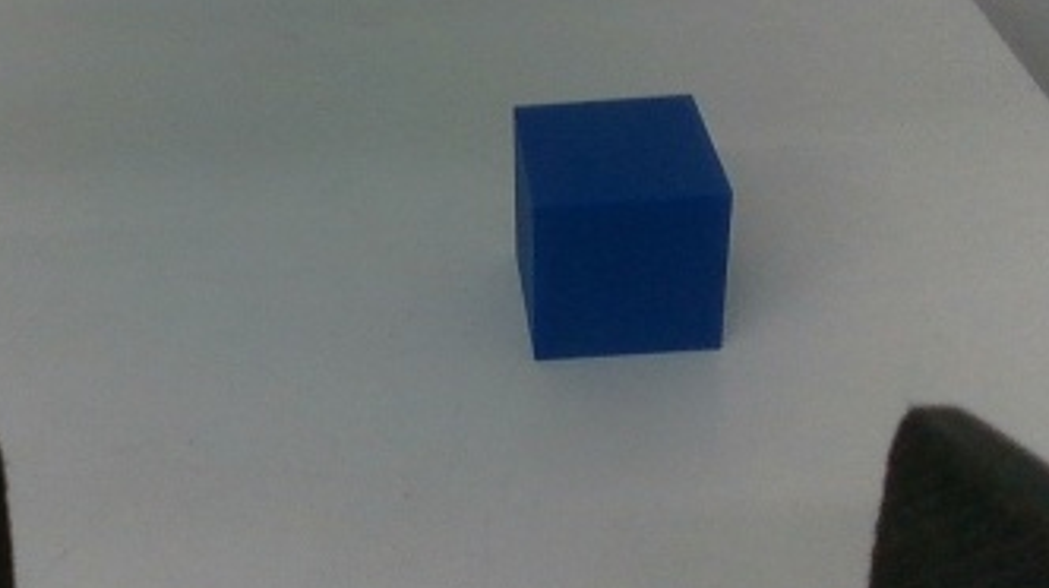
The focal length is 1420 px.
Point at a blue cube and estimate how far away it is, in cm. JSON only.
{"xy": [624, 188], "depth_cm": 35.9}
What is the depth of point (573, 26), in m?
0.550
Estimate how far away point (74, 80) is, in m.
0.542
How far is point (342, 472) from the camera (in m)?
0.352
